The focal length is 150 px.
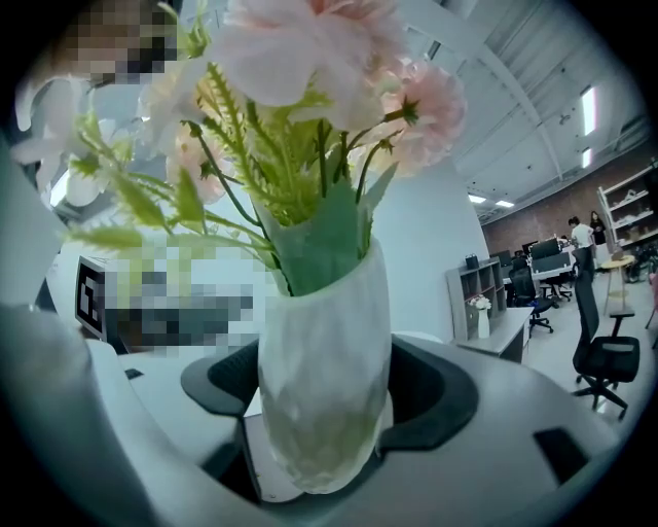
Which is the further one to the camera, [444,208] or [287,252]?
[444,208]

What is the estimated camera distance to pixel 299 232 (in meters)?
0.075

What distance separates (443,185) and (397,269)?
1.263 metres

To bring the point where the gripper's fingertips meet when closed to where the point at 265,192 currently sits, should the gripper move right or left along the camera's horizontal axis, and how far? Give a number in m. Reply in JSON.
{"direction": "left", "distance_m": 0.025}

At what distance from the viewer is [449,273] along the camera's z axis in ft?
3.821

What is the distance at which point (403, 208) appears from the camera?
129.3cm

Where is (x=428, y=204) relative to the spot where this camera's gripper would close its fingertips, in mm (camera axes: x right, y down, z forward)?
(1007, -627, 1246)

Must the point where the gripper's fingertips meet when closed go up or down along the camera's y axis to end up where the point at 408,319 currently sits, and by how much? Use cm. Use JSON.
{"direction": "down", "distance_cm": 39.6}

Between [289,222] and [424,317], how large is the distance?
1380mm

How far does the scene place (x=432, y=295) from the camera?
1.154 metres

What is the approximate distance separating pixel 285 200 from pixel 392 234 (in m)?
1.286

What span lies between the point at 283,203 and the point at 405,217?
1.442 metres

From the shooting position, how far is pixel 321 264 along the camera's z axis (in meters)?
0.079

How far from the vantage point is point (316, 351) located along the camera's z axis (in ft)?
0.223

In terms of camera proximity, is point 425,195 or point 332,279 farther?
point 425,195

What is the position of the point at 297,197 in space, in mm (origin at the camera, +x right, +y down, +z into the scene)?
(-15, -32, 74)

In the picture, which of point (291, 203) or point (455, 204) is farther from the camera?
point (455, 204)

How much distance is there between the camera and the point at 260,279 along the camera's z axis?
2.875 ft

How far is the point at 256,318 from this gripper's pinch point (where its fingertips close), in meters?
0.869

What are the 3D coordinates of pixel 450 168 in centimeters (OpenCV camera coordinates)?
(162.2, -123.6, 156.2)

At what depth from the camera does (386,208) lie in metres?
1.264

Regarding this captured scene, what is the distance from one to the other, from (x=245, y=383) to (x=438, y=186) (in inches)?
82.14

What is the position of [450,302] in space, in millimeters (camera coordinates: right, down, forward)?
(1090, 360, 1154)

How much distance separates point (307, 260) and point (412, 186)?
1726mm

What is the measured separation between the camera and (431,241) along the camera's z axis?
1.267m
